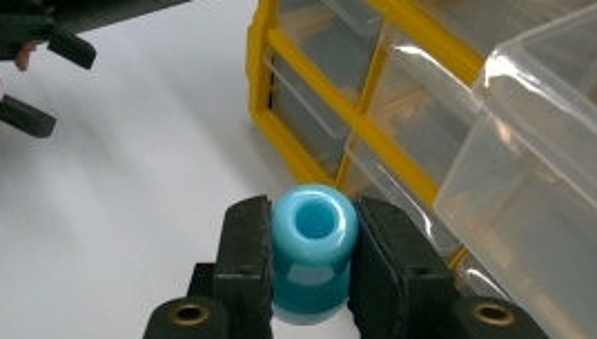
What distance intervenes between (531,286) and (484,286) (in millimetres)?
144

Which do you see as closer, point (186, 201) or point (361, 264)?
point (361, 264)

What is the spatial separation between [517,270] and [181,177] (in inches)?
13.49

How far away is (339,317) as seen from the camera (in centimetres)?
38.7

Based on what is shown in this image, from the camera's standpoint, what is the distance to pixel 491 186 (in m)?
0.173

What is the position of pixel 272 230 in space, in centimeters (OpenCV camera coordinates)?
(-0.5, 1.2, 9.5)

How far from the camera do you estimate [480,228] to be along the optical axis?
18.3 cm

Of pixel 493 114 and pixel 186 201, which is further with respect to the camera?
pixel 186 201

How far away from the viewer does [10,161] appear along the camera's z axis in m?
0.447

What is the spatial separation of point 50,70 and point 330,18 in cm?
34.9

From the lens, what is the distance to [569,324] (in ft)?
0.551

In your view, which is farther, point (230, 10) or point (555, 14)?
point (230, 10)

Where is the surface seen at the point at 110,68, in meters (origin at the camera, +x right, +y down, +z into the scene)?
(-0.214, -0.114, 0.546)

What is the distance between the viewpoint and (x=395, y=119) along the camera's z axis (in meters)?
0.340

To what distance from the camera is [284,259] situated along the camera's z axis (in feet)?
0.311

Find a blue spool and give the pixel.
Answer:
(310, 248)

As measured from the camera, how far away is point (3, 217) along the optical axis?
1.340 feet

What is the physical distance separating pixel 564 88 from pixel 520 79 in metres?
0.011
